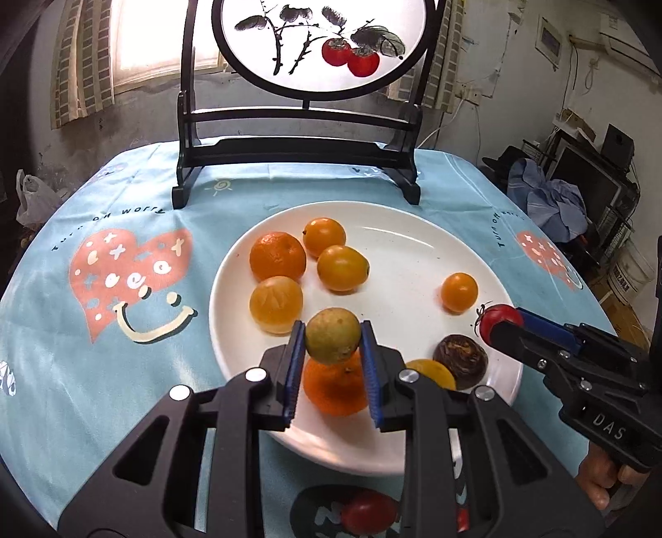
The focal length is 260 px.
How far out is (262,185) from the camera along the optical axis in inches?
13.17

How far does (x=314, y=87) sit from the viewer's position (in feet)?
0.945

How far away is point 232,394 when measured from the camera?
67 mm

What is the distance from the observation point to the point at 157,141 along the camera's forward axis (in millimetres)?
753

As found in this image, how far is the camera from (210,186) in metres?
0.320

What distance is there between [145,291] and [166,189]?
197mm

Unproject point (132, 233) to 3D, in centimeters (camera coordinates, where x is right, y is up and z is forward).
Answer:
(-22.4, 3.3, 22.1)

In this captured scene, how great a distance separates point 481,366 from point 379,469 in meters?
0.105

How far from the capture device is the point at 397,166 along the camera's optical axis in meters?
0.396

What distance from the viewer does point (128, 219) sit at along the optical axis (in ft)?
0.776

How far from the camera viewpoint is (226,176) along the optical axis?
34.4cm

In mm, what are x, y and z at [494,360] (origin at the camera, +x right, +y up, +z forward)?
(137, -82, 170)

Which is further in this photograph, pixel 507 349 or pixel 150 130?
pixel 150 130

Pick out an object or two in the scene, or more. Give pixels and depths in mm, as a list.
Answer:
- plate (414, 232): 273 mm
- greenish-yellow fruit (333, 336): 107 mm

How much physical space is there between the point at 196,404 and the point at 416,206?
0.380 meters

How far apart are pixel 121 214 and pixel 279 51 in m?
0.301

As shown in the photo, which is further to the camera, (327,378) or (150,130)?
(150,130)

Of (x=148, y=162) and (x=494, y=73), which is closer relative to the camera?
(x=148, y=162)
